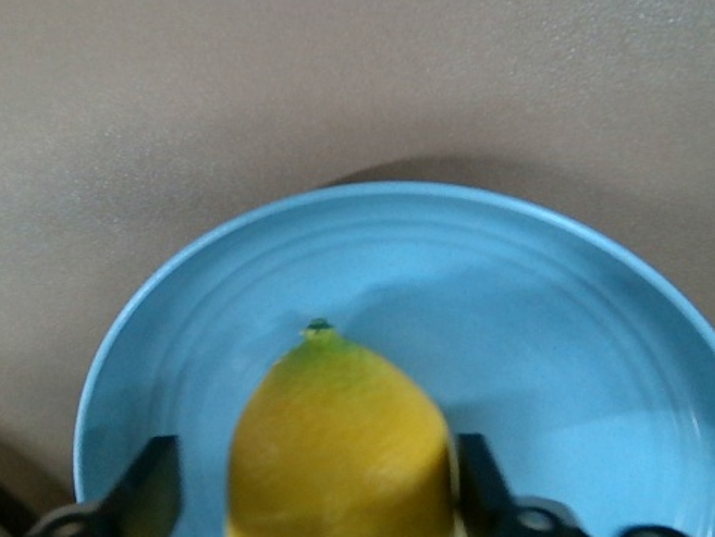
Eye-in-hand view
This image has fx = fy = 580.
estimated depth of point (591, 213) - 17 cm
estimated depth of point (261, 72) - 17 cm
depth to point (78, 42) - 17 cm
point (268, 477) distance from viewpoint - 15 cm
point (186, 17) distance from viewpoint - 17 cm
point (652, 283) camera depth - 15 cm
